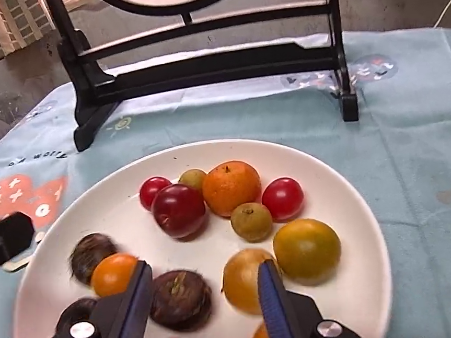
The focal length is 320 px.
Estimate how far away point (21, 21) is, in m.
0.899
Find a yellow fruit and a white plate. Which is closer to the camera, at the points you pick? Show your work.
Yellow fruit: pixel (247, 278), depth ≈ 16.4 cm
White plate: pixel (358, 213), depth ≈ 18.9 cm
Depths: 16.4 < 18.9
Closer: yellow fruit
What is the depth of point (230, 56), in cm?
37.1
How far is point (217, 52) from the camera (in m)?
0.374
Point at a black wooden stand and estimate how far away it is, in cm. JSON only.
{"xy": [212, 56], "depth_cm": 37.8}
